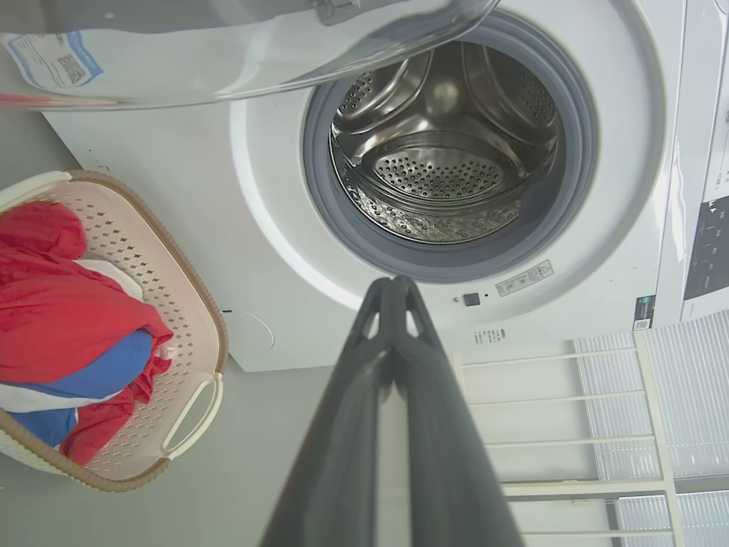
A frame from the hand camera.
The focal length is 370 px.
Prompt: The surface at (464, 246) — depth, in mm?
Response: 533 mm

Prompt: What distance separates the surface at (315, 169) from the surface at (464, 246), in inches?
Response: 9.2 in

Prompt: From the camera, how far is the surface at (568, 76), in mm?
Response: 346 mm

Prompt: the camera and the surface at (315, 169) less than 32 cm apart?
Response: No

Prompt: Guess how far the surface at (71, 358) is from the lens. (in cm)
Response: 39.0 cm

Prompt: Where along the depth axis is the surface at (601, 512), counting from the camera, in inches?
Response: 57.6 in

